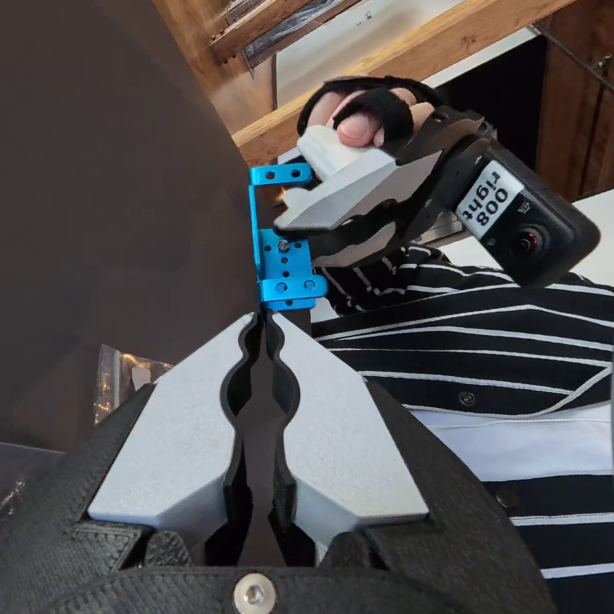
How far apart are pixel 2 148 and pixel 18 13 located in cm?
7.0

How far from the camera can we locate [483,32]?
77.15 inches

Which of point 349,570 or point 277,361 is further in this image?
point 277,361

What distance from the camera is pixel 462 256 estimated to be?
3263 millimetres

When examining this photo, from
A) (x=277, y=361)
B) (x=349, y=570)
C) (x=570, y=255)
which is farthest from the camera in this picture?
(x=570, y=255)

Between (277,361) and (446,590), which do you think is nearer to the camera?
(446,590)

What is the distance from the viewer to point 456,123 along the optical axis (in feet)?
0.66

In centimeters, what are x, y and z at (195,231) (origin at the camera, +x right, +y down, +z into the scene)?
(-7.2, -4.5, 22.4)

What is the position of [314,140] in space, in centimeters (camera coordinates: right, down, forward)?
(0.1, -8.5, 20.3)

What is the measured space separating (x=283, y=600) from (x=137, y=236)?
6.48 inches

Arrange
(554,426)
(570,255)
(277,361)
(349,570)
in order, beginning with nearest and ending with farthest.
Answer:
1. (349,570)
2. (277,361)
3. (570,255)
4. (554,426)

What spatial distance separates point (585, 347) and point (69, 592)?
367 millimetres

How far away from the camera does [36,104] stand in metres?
0.14

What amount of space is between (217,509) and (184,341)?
0.403 feet

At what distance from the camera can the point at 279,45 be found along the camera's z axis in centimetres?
486.9

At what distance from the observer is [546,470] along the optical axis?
0.26 m

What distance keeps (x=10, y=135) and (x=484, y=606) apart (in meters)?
0.18

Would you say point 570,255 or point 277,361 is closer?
point 277,361

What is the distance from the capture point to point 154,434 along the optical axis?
0.243ft

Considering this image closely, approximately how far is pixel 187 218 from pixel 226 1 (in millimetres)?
5855

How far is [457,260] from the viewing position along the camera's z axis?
3308 millimetres

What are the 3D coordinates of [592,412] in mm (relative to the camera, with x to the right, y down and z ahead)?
(202, 81, 277)

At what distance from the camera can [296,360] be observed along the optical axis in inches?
4.09
